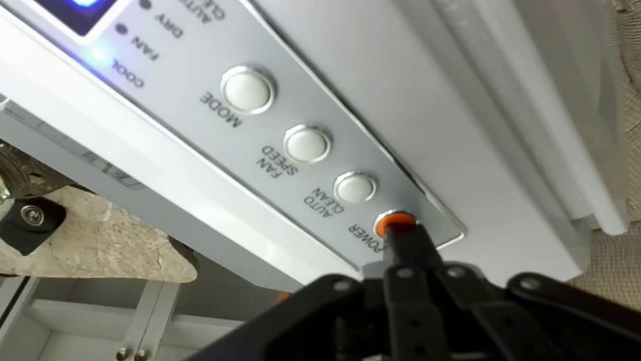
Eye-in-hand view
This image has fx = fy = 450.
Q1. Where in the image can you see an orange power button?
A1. 388,219

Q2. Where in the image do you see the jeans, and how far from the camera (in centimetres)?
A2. no jeans in view

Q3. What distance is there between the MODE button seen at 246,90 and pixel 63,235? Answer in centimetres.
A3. 76.0 cm

